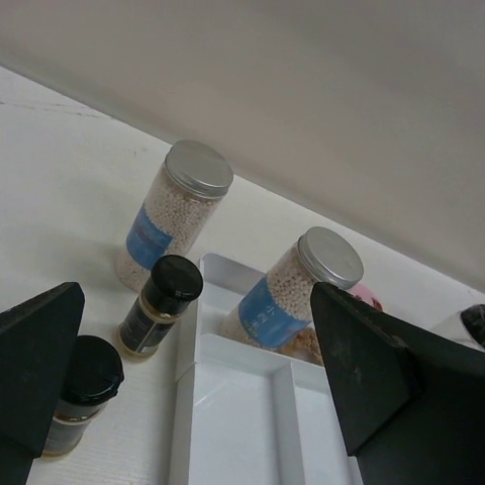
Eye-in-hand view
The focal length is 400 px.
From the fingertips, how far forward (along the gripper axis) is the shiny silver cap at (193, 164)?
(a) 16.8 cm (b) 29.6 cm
(a) 16.8 cm

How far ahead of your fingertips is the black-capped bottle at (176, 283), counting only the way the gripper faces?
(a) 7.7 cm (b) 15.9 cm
(a) 7.7 cm

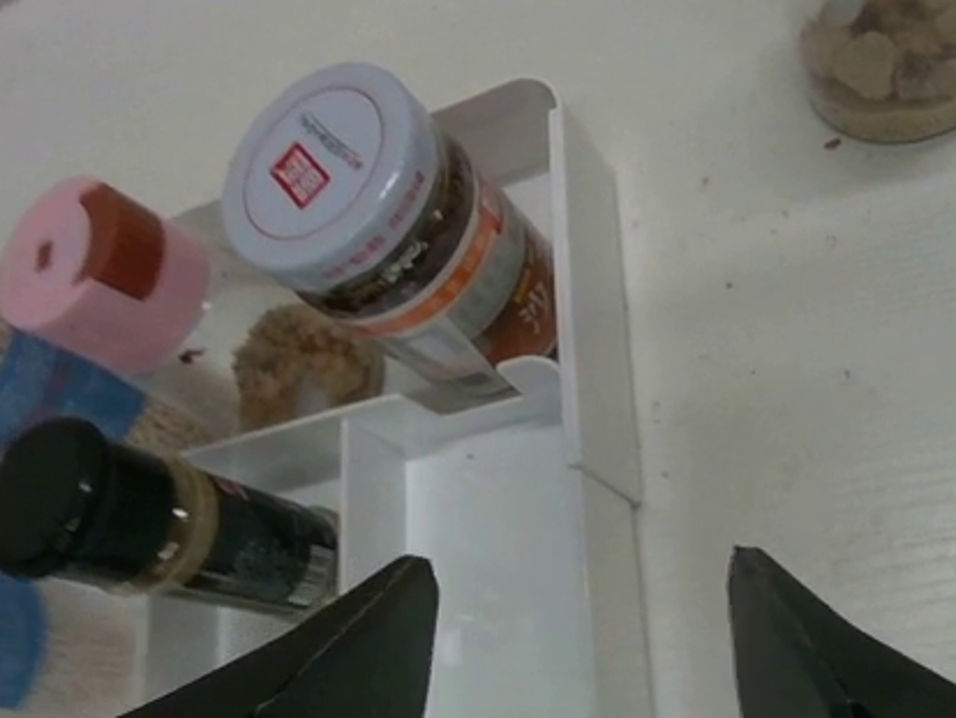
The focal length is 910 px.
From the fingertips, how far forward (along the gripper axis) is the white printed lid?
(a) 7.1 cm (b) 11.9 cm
(b) 11.9 cm

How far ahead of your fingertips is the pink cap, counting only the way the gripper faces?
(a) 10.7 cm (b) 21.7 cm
(a) 10.7 cm

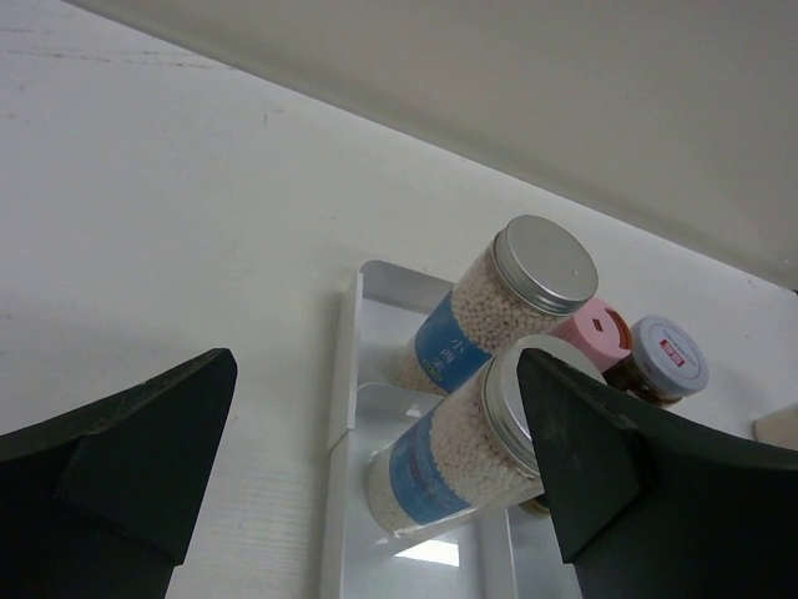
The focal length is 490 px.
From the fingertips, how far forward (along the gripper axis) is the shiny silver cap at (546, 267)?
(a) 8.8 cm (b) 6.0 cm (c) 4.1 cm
(a) 8.8 cm

